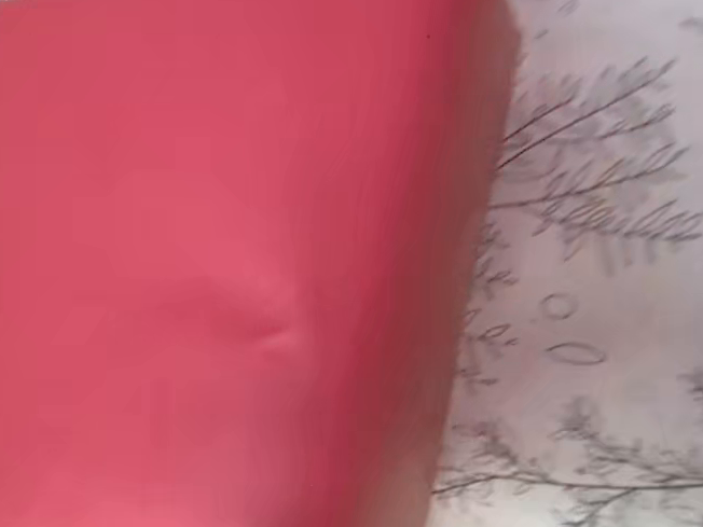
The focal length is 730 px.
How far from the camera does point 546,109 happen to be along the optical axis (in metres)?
0.212

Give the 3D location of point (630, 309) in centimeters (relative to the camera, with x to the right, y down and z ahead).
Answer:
(5.9, 1.1, 19.7)

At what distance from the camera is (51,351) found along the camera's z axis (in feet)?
0.522

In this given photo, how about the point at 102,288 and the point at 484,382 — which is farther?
the point at 484,382

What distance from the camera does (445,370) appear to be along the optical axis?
193 mm

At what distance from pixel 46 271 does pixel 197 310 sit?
0.042 m

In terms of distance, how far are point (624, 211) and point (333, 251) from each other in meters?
0.081

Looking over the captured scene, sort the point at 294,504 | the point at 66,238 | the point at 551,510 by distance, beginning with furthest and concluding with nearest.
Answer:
1. the point at 551,510
2. the point at 66,238
3. the point at 294,504

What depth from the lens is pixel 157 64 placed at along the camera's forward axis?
16.7 cm

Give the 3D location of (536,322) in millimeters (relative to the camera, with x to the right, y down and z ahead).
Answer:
(41, 15, 202)

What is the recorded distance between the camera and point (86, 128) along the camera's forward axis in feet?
0.553

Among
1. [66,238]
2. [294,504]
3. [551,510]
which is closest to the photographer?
[294,504]

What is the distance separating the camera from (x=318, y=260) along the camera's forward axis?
0.493ft

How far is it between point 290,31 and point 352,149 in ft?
0.092

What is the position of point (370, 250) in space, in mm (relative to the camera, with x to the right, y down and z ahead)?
(2, -2, 152)

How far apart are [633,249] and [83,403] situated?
0.131 metres

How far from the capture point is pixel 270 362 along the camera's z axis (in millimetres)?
146

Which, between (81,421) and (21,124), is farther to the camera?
(21,124)

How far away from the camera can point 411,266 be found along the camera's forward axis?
0.516ft

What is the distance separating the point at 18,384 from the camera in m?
0.160

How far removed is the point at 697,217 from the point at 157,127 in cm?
12.1
